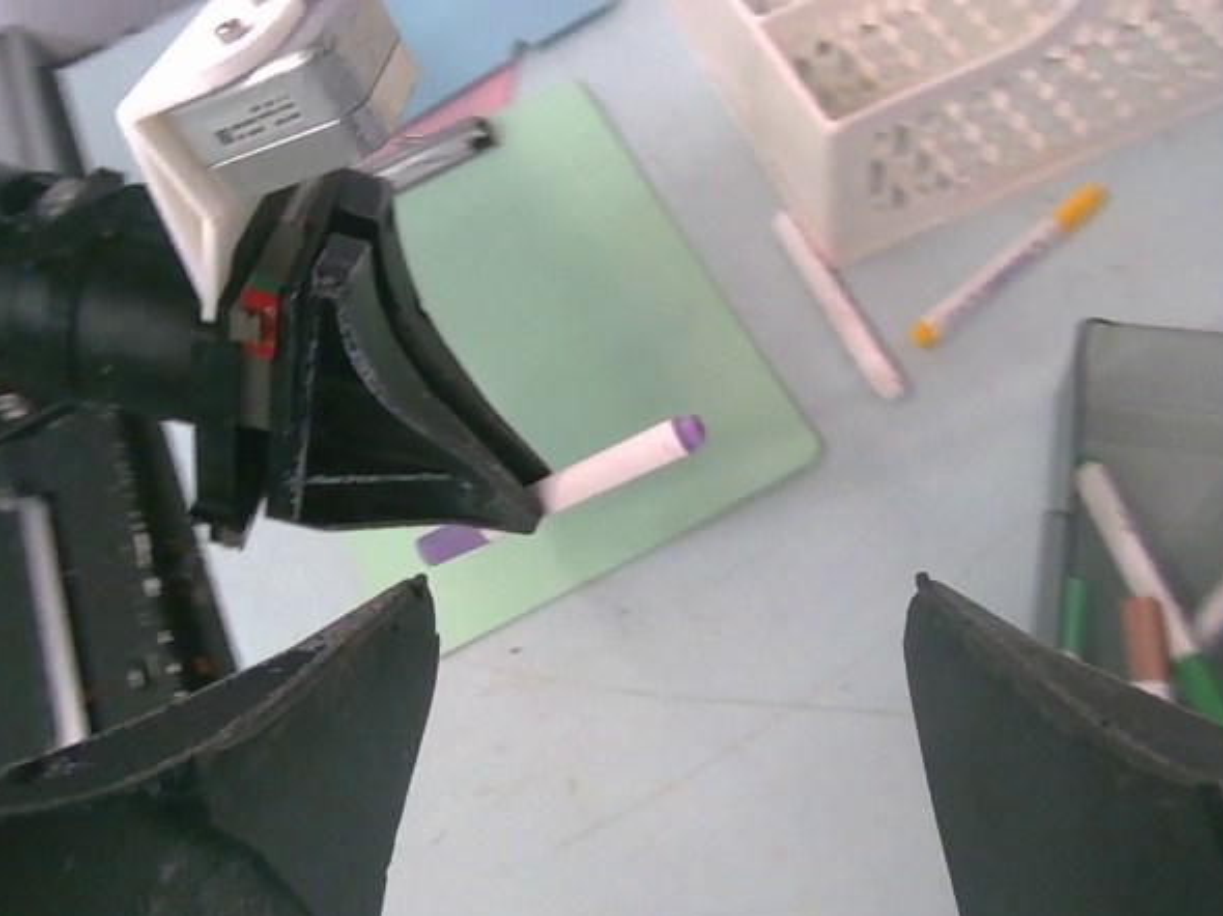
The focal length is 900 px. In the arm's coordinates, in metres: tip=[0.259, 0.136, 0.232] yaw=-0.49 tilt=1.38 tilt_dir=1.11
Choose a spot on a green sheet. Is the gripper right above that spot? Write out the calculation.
Green sheet: at (577, 305)
Spot straight below the gripper: (773, 807)
Offset right in the image ≈ -0.089 m
Offset up in the image ≈ 0.253 m
Image right, in the arm's axes = (cos(yaw), sin(yaw)) = (cos(-0.49), sin(-0.49)) = (0.882, -0.471)
Image up, in the arm's axes = (-sin(yaw), cos(yaw)) = (0.471, 0.882)
Move = offset right × image right + offset up × image up = -0.089 × (0.882, -0.471) + 0.253 × (0.471, 0.882) = (0.041, 0.265) m
Goal = tip + move = (0.259, 0.136) + (0.041, 0.265) = (0.300, 0.401) m
Distance to move = √(0.041² + 0.265²) = 0.268 m
Lined up (within 0.02 m)? 0.268 ≥ 0.02, so no
